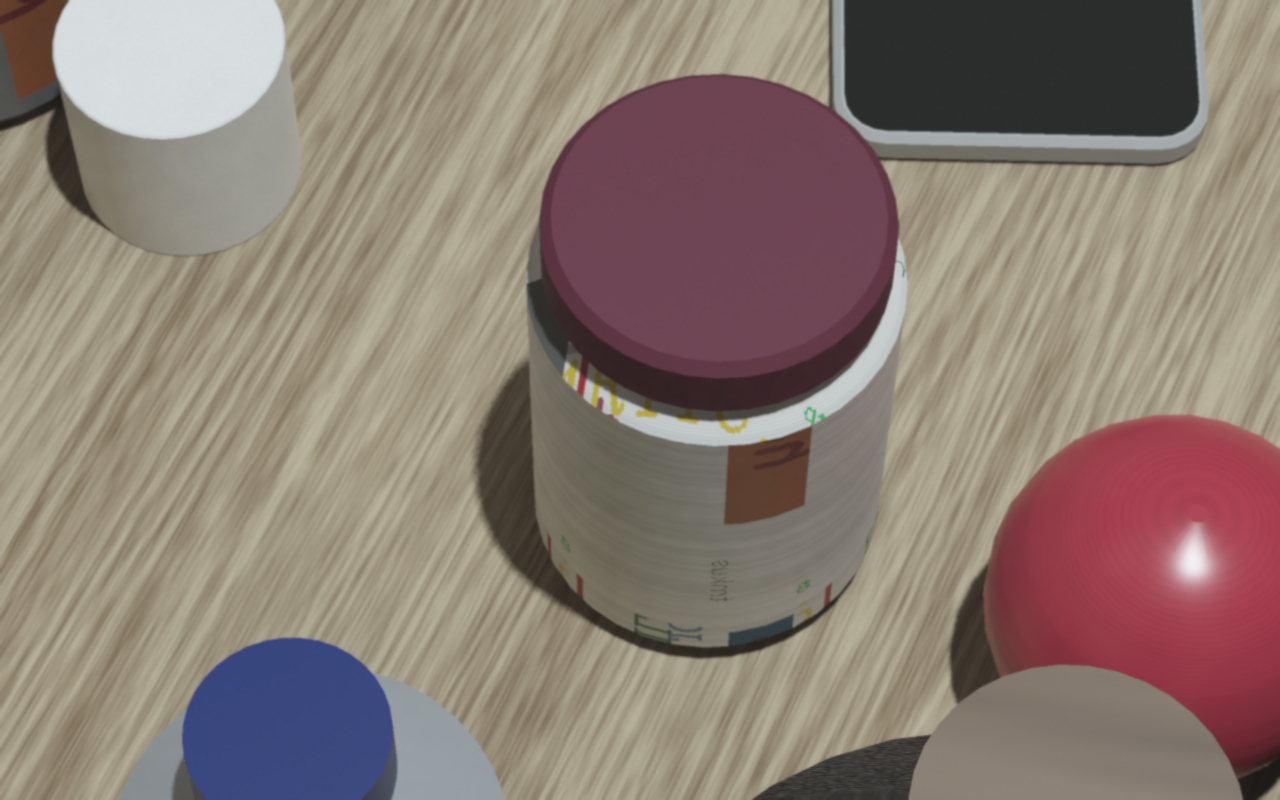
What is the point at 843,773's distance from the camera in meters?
0.39

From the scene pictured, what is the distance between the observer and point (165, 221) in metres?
0.70

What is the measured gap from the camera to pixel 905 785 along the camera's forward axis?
0.36 meters

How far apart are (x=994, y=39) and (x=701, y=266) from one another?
0.527ft

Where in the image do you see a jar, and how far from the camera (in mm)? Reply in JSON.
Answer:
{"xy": [713, 357], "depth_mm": 582}

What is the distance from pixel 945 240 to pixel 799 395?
0.13 metres

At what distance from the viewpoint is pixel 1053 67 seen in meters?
0.73

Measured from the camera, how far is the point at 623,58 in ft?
2.42

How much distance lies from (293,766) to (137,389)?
20.4cm

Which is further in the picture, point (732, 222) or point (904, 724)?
point (904, 724)

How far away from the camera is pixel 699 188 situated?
598 millimetres

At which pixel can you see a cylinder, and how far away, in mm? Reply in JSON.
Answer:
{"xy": [180, 117], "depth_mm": 677}

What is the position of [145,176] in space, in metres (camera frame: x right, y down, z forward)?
(-0.095, -0.043, 0.688)

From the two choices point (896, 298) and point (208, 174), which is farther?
point (208, 174)

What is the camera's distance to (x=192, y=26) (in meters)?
0.69

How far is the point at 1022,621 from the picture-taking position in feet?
2.04

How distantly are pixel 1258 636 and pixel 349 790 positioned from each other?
17.8cm

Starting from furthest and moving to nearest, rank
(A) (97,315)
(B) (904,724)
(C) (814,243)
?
1. (A) (97,315)
2. (B) (904,724)
3. (C) (814,243)

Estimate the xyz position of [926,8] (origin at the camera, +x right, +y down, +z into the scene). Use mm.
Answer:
(59, -80, 733)
